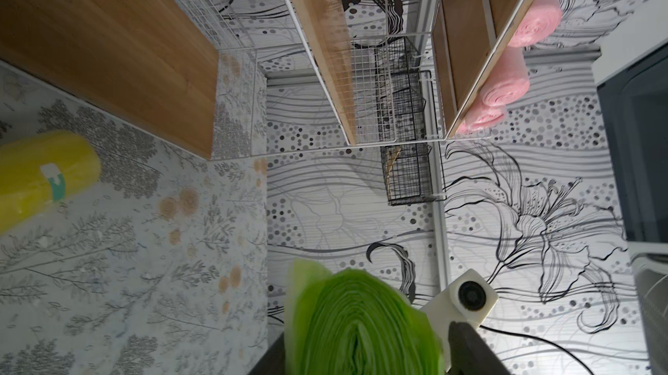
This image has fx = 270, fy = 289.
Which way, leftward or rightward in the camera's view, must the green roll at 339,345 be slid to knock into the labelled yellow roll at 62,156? leftward
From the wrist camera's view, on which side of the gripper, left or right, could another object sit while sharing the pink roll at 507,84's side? right
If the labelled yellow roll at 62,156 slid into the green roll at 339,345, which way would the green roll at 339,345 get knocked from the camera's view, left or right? right
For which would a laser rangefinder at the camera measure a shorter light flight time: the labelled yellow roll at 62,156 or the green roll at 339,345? the green roll
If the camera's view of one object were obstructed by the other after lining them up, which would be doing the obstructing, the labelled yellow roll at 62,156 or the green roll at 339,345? the green roll
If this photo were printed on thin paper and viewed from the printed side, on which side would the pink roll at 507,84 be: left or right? right
